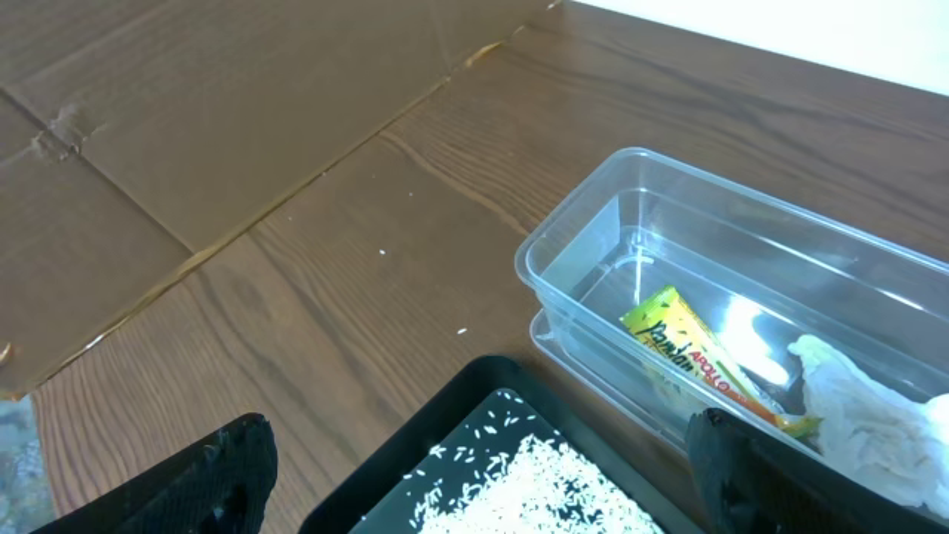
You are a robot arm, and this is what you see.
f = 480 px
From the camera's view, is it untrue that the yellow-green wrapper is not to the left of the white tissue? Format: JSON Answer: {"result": "yes"}
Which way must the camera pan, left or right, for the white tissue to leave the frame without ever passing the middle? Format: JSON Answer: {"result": "left"}
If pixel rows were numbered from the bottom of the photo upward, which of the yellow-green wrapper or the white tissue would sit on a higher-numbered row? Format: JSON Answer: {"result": "the yellow-green wrapper"}
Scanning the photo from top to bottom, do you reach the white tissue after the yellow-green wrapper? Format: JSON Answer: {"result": "yes"}
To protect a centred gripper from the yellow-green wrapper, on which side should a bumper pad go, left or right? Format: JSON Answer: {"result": "right"}
